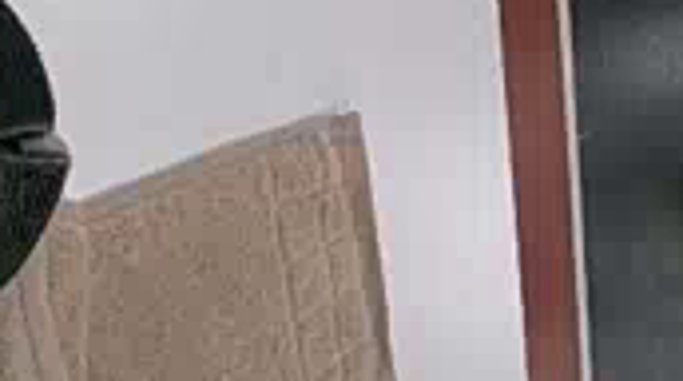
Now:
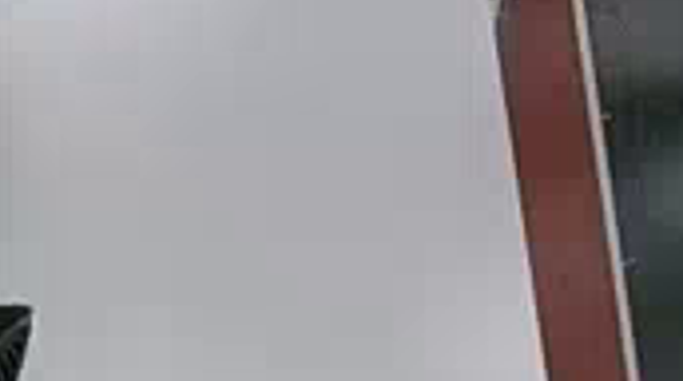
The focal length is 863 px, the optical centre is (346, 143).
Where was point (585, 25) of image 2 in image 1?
out of view
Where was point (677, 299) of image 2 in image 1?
[625, 170]
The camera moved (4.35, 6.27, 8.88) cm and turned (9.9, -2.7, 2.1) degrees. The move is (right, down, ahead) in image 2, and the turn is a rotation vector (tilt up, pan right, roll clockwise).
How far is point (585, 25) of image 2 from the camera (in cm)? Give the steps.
In image 1: out of view, so can't triangulate
Estimated depth ≈ 302.5 cm
